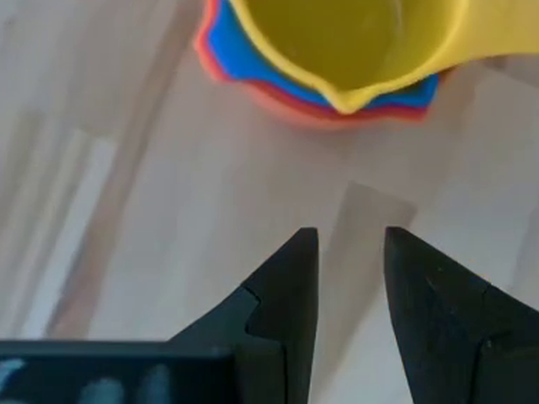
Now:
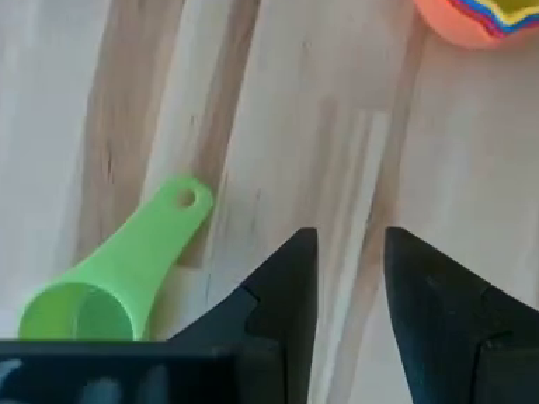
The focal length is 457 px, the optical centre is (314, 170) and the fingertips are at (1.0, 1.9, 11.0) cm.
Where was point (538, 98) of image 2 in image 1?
[323, 155]
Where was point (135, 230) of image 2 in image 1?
out of view
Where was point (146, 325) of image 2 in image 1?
out of view
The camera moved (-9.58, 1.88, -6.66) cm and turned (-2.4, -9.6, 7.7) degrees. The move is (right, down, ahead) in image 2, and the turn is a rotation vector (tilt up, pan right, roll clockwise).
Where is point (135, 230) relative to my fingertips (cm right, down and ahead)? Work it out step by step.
Same point in image 1: out of view, so can't triangulate
Depth: about 23.9 cm
Right of the camera = (x - centre x) * depth / focal length = (135 - 314) * 23.9 / 457 = -9.4 cm
Down from the camera = (y - centre y) * depth / focal length = (230 - 170) * 23.9 / 457 = 3.1 cm
Offset = (right, down, depth) - fingertips = (-9.4, 3.1, 23.9) - (1.0, 1.9, 11.0) = (-10.4, 1.2, 12.9) cm
Would the fingertips close on that exact spot? no
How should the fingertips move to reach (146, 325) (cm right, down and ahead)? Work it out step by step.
Same point in image 1: out of view, so can't triangulate
Depth: about 26.6 cm
Right of the camera = (x - centre x) * depth / focal length = (146 - 314) * 26.6 / 457 = -9.8 cm
Down from the camera = (y - centre y) * depth / focal length = (325 - 170) * 26.6 / 457 = 9.0 cm
Offset = (right, down, depth) - fingertips = (-9.8, 9.0, 26.6) - (1.0, 1.9, 11.0) = (-10.8, 7.1, 15.6) cm
Would the fingertips close on that exact spot? no
